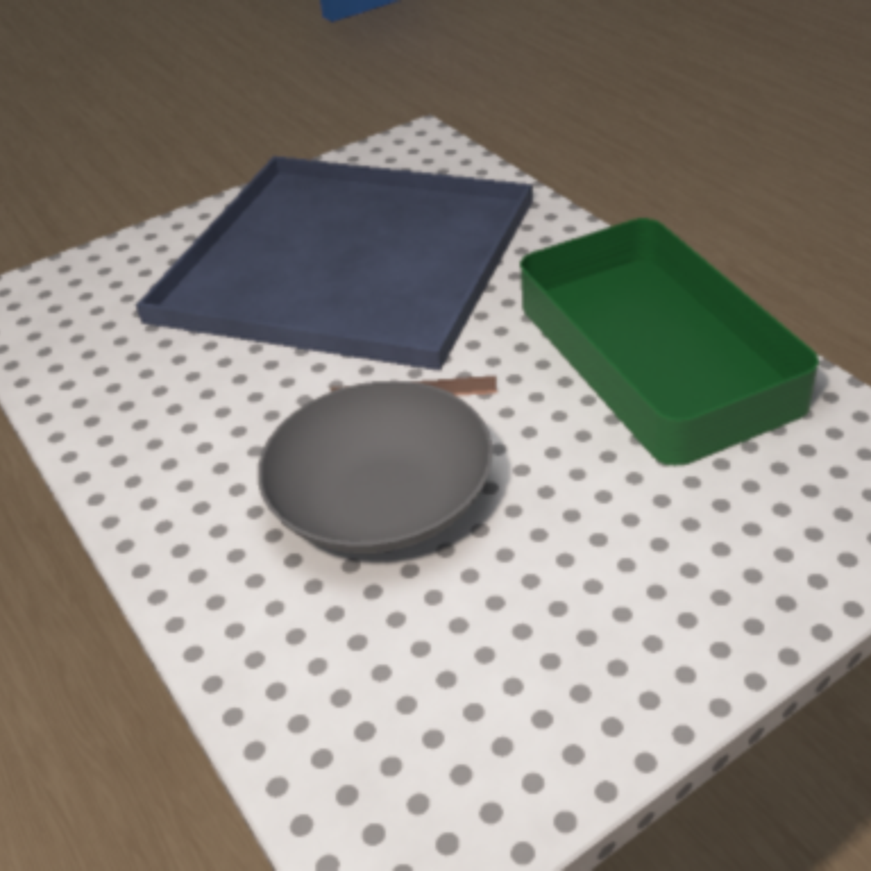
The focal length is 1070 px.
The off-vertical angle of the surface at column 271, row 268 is 90 degrees.
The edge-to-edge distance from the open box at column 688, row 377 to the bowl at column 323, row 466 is 10.4 cm.
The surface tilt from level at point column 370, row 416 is 47 degrees.
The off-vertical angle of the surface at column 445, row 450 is 54 degrees.
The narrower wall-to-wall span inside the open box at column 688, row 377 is 12.9 cm.
